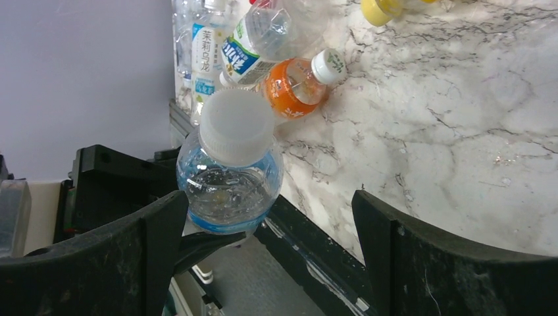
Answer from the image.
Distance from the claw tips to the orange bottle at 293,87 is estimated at 17.2 centimetres.
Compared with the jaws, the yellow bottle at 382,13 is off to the right.
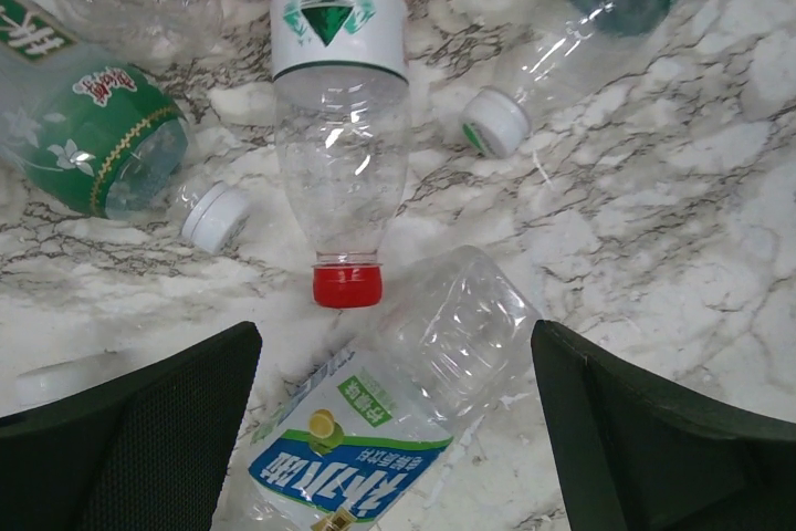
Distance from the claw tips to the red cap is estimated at 7.0 centimetres.
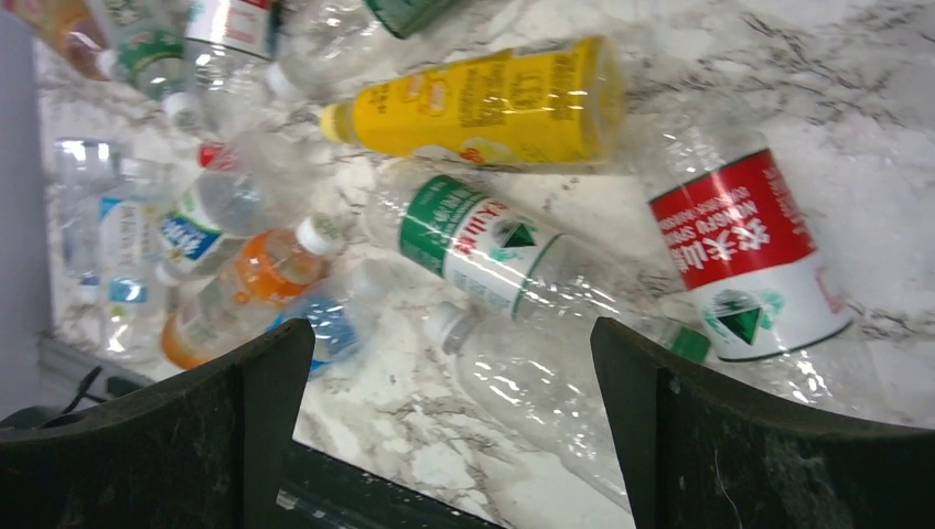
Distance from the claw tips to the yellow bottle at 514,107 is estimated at 15.0 centimetres.
